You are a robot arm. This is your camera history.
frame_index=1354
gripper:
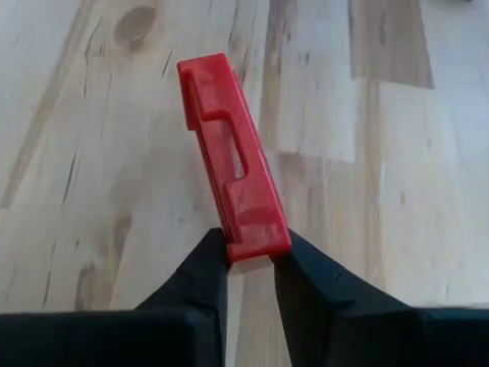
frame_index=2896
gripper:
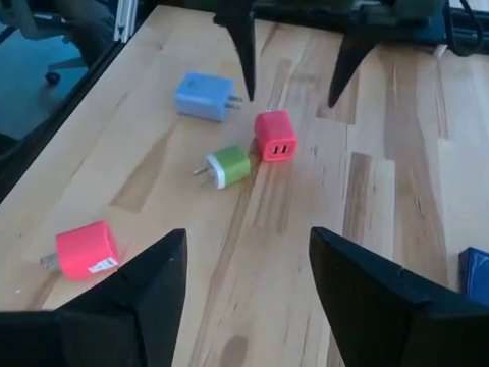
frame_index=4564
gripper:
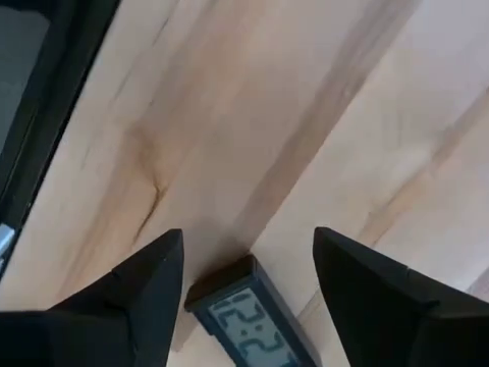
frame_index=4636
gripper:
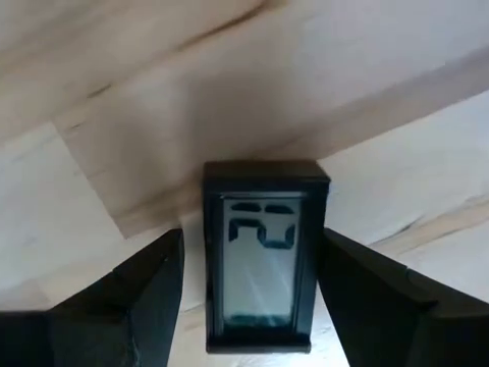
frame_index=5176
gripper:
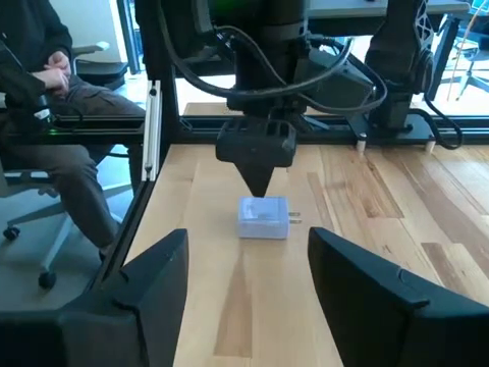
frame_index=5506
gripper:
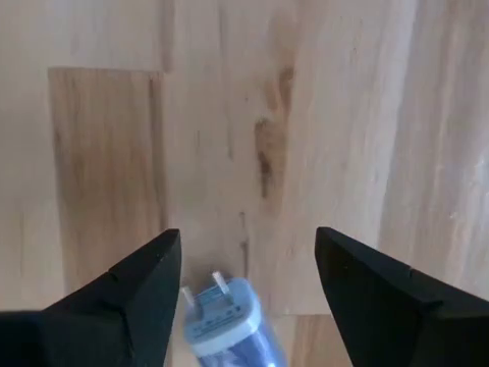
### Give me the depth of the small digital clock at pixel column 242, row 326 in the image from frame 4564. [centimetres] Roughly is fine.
14 centimetres.

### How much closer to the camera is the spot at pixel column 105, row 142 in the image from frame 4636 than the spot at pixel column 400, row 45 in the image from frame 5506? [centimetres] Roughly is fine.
3 centimetres.

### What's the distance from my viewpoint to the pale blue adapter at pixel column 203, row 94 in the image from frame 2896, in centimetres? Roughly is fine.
36 centimetres.

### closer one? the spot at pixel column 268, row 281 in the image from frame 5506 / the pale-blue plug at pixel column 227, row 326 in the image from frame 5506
The pale-blue plug at pixel column 227, row 326 in the image from frame 5506.

